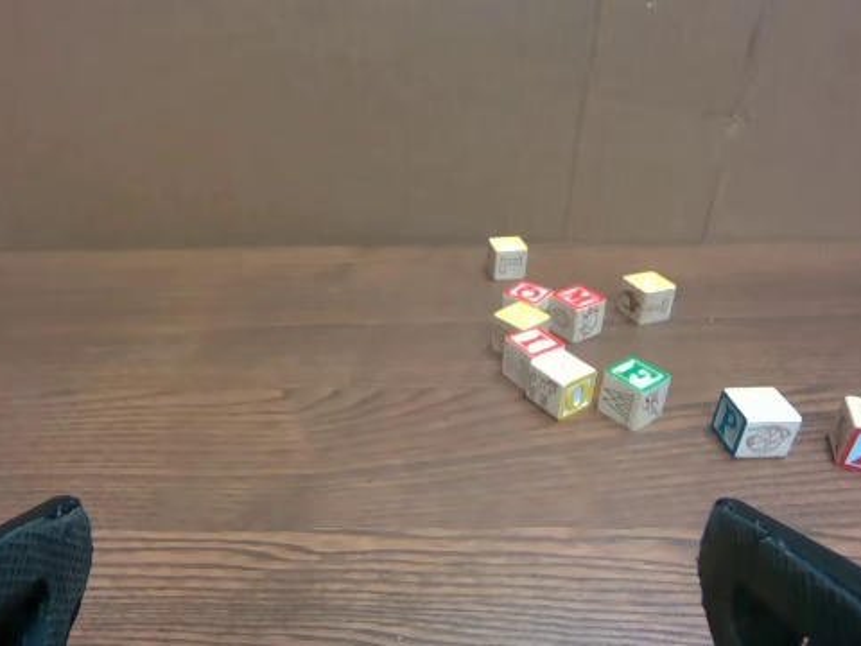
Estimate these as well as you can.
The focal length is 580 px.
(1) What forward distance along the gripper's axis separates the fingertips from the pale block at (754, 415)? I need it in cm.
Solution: 19.7 cm
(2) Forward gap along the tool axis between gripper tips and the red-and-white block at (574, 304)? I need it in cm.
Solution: 32.6 cm
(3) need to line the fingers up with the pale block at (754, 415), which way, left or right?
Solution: right
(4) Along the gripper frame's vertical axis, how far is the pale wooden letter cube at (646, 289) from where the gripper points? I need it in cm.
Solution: down: 10.3 cm
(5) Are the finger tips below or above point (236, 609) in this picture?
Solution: above
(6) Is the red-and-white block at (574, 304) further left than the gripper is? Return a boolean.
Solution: false
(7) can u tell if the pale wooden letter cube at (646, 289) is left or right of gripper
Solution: right
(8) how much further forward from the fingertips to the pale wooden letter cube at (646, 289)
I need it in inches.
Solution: 13.7 in
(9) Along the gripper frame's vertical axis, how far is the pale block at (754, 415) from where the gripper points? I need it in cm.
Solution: down: 11.5 cm
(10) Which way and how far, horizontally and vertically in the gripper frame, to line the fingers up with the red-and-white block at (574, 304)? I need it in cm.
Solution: right: 14.0 cm / down: 10.5 cm
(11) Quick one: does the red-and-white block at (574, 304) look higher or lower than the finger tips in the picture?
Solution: higher
